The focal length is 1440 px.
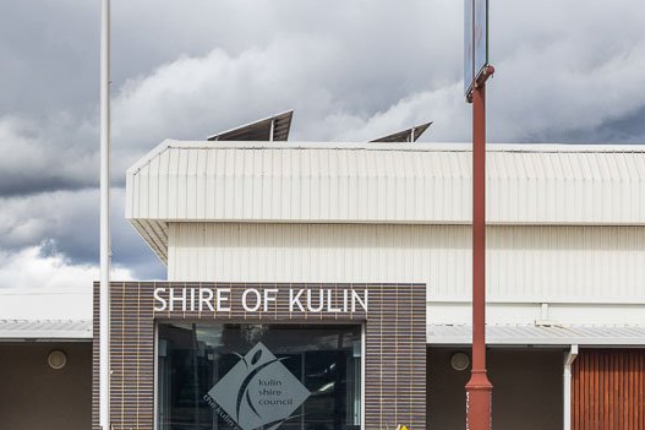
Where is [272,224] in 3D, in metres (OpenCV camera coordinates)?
(-1.07, 0.21, 30.78)

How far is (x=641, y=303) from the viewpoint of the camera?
3081 cm

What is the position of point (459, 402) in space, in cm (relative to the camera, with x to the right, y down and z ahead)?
(269, 367, 2844)

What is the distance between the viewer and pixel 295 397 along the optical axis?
80.3ft

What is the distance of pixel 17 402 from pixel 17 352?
101 centimetres

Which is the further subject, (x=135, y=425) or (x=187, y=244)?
(x=187, y=244)

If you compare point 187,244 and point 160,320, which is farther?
point 187,244

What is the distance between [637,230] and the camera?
102 ft

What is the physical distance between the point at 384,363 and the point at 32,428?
8430 millimetres

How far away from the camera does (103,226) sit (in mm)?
17464

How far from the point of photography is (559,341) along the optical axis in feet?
86.6

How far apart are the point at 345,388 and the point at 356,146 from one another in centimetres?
801

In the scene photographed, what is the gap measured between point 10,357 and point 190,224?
15.3ft

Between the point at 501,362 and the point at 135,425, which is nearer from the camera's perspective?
the point at 135,425

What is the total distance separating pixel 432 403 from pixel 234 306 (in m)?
5.74

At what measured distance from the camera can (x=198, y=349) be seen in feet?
80.6

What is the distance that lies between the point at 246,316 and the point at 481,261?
7.77m

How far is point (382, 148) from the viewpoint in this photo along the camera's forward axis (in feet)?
103

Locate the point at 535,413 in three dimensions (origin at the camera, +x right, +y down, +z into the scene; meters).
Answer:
(4.22, 3.92, 28.75)

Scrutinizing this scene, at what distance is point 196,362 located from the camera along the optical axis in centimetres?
2455

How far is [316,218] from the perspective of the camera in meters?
30.6
